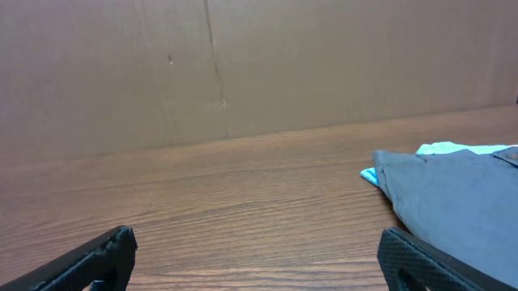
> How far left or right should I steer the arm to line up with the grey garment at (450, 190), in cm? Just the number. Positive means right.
23.0
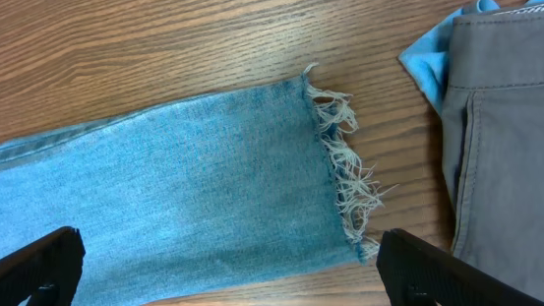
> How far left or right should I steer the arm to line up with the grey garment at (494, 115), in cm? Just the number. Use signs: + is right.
13.7
